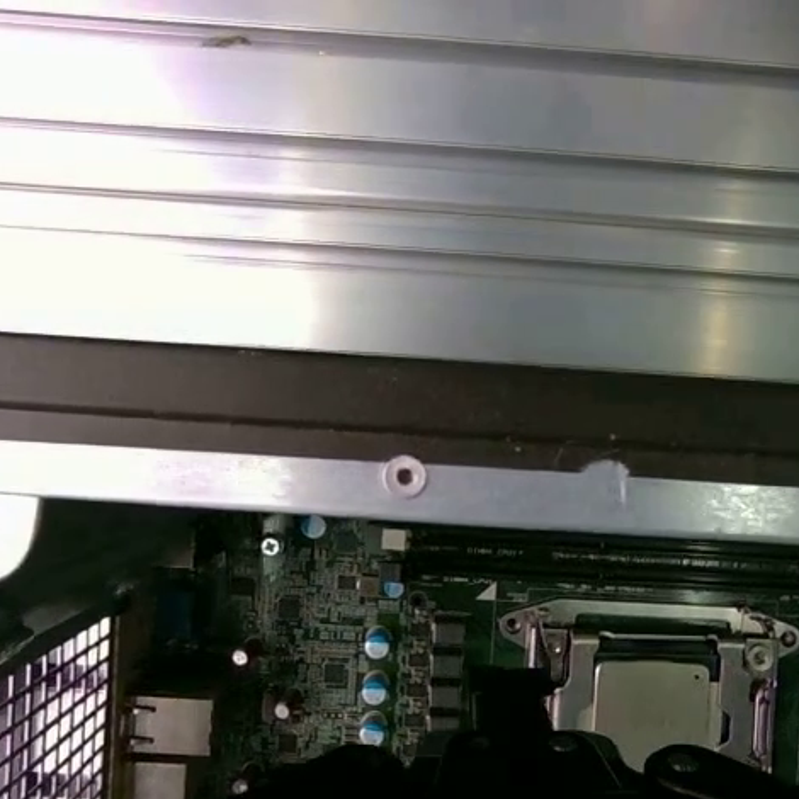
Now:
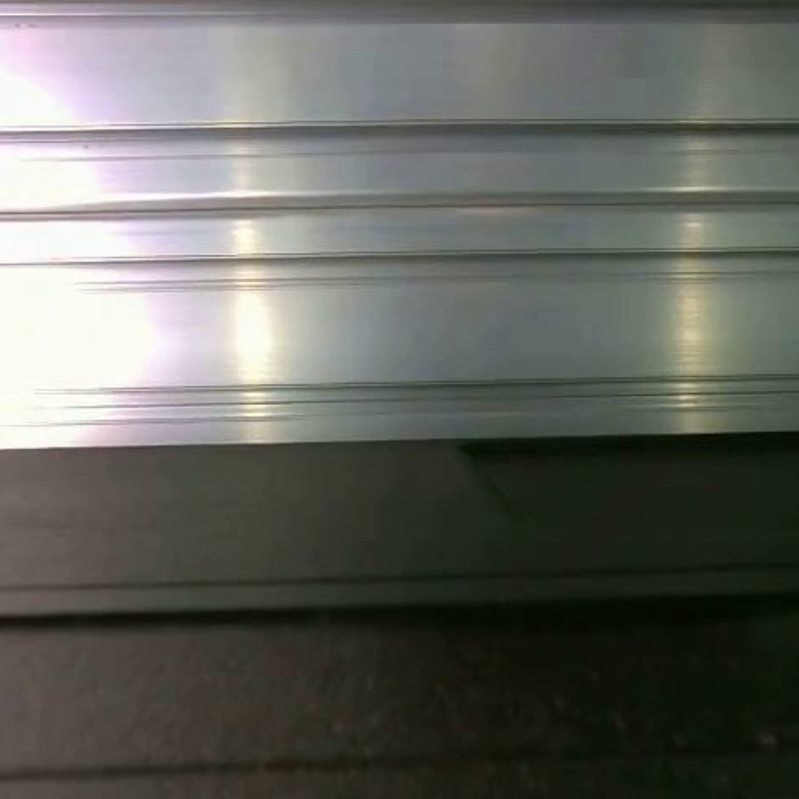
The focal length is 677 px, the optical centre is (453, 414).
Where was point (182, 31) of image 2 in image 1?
[459, 68]
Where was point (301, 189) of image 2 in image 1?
[544, 203]
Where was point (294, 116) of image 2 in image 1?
[544, 144]
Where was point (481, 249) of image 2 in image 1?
[679, 265]
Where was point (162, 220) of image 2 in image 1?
[421, 218]
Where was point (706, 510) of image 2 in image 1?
out of view
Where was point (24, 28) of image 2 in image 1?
[332, 55]
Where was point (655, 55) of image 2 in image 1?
out of view
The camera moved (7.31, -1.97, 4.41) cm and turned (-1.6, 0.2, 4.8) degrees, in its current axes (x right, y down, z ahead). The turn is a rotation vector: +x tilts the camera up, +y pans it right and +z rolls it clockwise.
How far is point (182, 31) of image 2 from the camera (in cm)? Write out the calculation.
Match in image 1: (459, 68)
Lens distortion: small
With the camera's turn undone = (459, 68) rotated by (1.6, -0.2, -4.8) degrees = (427, 45)
Parallax in x = 427 - 182 = 245 px
Pixels from centre = 427 - 453 = -26 px
Depth = (focal length × move right - pixels from centre × move ahead) / parallax = (677 × 7.31 - (-26) × 4.41) / 245 = (4948.87 - (-114.66)) / 245 = 5063.53 / 245 = 20.7 cm
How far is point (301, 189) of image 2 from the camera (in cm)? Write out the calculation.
Match in image 1: (544, 203)
Lens distortion: small
With the camera's turn undone = (544, 203) rotated by (1.6, -0.2, -4.8) degrees = (524, 175)
Parallax in x = 524 - 301 = 223 px
Pixels from centre = 524 - 453 = 71 px
Depth = (focal length × move right - pixels from centre × move ahead) / parallax = (677 × 7.31 - 71 × 4.41) / 223 = (4948.87 - 313.11) / 223 = 4635.76 / 223 = 20.8 cm
